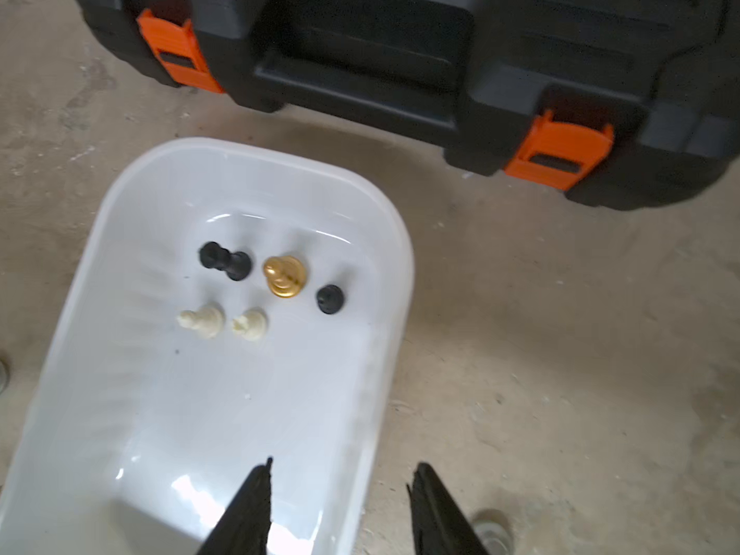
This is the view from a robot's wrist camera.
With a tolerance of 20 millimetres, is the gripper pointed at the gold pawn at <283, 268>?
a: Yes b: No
b: No
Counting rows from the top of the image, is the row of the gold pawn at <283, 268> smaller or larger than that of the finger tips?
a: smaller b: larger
a: smaller
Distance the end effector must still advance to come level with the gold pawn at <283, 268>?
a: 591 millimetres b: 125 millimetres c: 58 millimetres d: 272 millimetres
b: 125 millimetres
